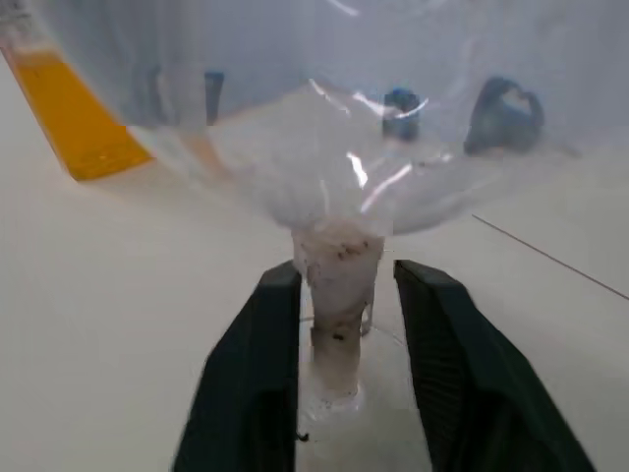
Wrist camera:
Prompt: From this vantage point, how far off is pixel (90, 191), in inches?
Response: 8.7 in.

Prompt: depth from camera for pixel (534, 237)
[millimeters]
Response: 200 mm.

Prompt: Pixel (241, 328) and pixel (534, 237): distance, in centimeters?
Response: 18.4 cm.

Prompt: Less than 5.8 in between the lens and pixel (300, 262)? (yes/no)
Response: Yes.

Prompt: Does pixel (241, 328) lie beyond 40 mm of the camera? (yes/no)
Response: Yes.

